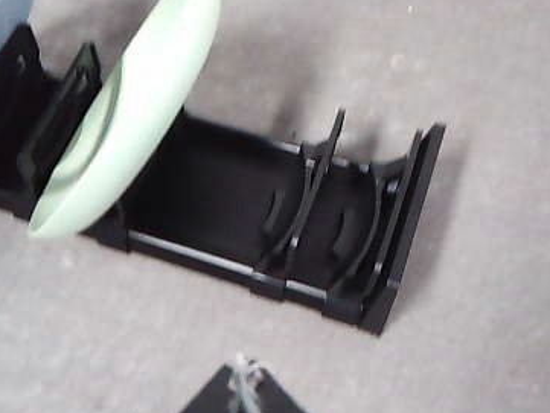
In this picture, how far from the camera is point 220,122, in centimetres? Its depth is about 53.3 centimetres.
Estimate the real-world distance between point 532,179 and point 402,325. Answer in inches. The distance is about 6.0 inches.
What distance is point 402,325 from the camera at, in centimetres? Close to 45.2 centimetres.
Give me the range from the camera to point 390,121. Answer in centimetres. Maybe 53.4 centimetres.
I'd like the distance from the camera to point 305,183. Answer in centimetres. Maybe 46.7 centimetres.
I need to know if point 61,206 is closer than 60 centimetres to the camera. Yes.
